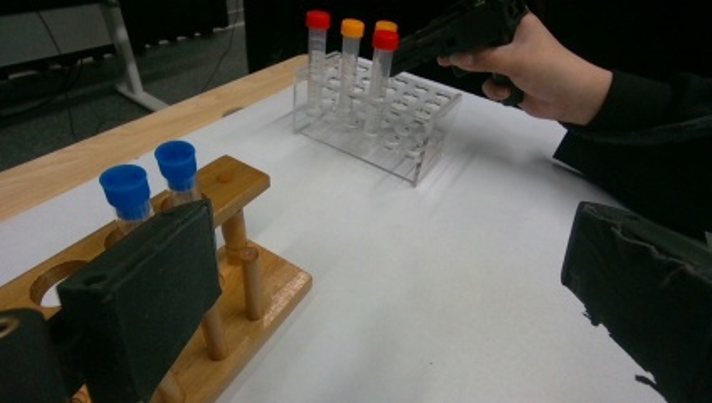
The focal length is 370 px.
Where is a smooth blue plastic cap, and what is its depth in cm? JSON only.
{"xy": [173, 153], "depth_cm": 15.9}
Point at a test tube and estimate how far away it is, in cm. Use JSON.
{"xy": [318, 42], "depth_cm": 34.8}
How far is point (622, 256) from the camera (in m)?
0.071
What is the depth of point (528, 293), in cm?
27.7
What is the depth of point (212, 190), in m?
0.198
